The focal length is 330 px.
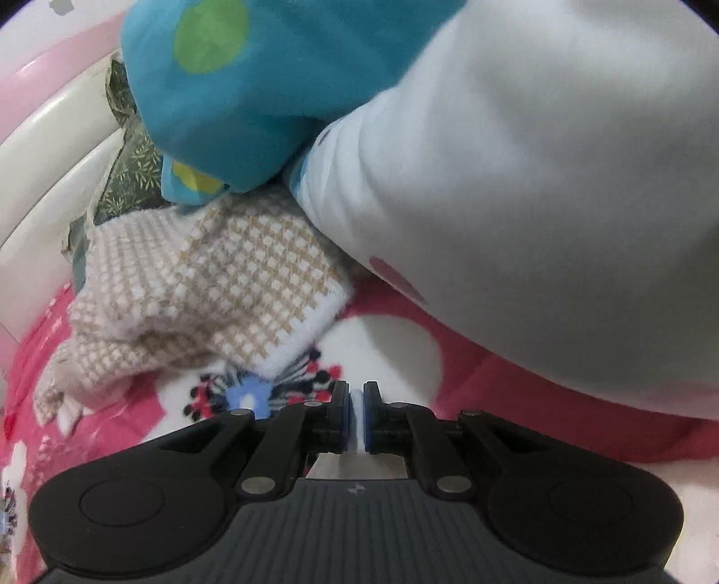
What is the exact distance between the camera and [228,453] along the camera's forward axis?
69 millimetres

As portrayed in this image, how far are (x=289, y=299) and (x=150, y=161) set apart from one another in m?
0.40

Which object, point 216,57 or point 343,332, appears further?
point 343,332

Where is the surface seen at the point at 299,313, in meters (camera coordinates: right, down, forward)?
(-0.036, 0.001, 0.208)

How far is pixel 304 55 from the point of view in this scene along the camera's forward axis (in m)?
0.13

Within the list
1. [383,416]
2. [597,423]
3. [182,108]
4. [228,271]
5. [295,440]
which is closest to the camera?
[295,440]

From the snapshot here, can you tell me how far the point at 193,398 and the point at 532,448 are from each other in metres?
0.21

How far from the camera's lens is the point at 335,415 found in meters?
0.10

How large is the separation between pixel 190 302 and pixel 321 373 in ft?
0.31

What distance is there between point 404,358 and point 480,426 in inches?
3.82

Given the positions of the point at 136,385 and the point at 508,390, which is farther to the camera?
the point at 136,385

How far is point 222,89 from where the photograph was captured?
138mm

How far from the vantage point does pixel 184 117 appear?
0.15 meters

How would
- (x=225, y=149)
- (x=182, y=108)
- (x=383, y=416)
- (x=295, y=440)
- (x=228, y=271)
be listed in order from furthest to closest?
(x=228, y=271) > (x=225, y=149) > (x=182, y=108) > (x=383, y=416) > (x=295, y=440)

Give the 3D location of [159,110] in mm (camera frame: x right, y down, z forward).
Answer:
(-112, -114, 142)

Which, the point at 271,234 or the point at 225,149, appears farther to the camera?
the point at 271,234

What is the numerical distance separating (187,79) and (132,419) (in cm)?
24.2

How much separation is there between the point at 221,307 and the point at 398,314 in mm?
112

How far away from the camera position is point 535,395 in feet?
0.45

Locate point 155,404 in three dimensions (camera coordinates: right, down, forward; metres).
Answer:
(-0.153, 0.071, 0.217)

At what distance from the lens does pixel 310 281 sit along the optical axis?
0.21 metres

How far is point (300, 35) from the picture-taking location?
11.9cm

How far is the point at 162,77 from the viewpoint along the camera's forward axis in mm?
130
